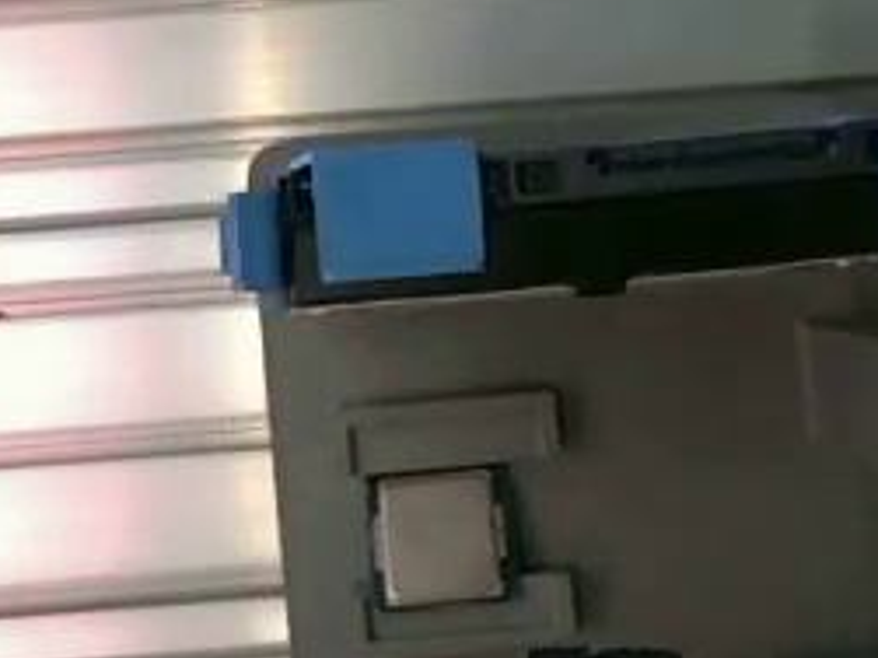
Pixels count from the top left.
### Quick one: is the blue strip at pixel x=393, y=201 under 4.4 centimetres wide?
yes

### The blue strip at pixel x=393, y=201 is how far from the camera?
~21.8 centimetres

